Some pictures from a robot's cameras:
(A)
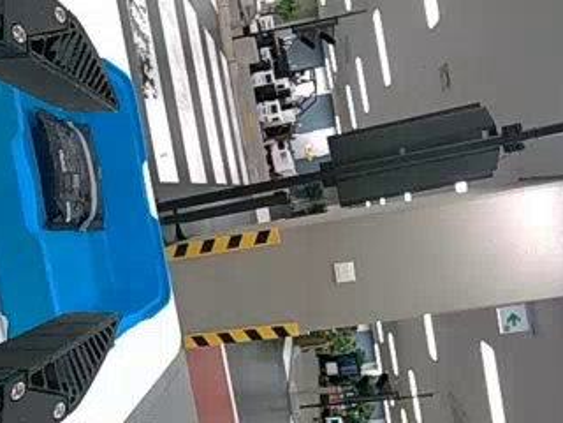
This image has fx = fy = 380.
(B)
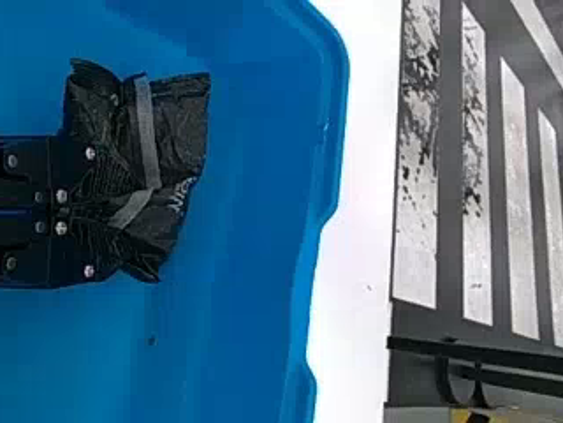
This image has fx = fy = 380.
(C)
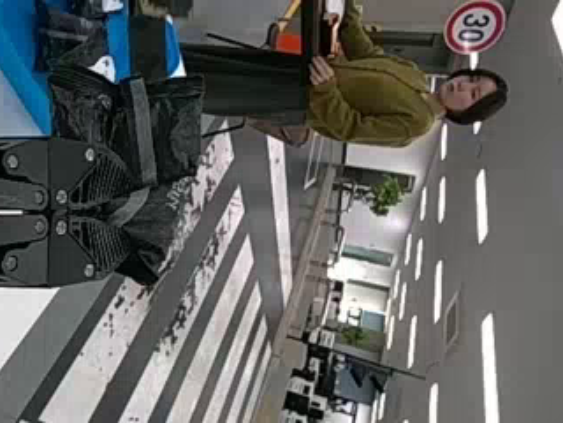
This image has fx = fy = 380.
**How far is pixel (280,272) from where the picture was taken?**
6.09 metres

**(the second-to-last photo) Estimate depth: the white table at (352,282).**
0.34 metres

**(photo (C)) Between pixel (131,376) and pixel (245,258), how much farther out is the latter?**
1.84 metres

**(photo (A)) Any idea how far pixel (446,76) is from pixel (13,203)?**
4.67 metres

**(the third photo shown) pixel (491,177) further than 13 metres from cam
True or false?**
false

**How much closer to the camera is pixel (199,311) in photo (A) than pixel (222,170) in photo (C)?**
0.54 metres

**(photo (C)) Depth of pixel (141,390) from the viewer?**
2.46 metres

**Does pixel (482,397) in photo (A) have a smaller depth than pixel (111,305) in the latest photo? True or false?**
false

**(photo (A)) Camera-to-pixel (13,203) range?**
0.30 metres

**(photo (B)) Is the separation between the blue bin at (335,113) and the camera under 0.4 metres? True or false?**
true

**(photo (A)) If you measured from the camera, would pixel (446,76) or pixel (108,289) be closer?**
pixel (108,289)

